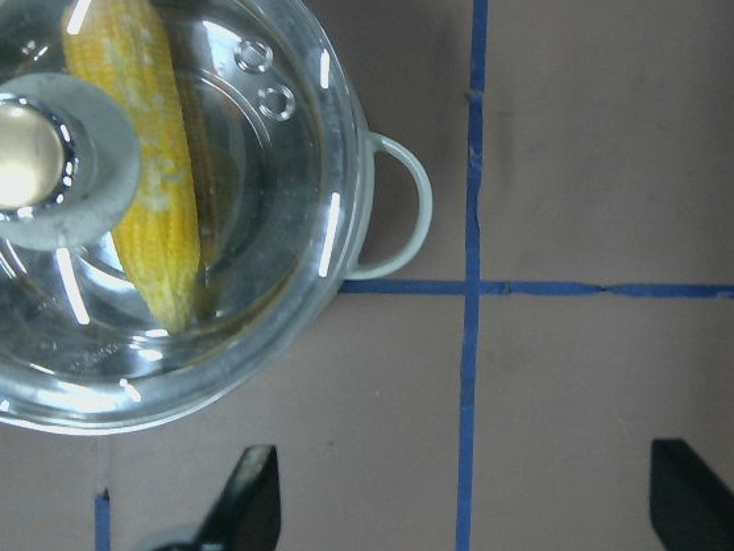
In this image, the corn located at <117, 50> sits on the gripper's left.
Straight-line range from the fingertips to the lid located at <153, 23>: 277 millimeters.
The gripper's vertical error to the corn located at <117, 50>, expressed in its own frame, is 137 millimeters up.
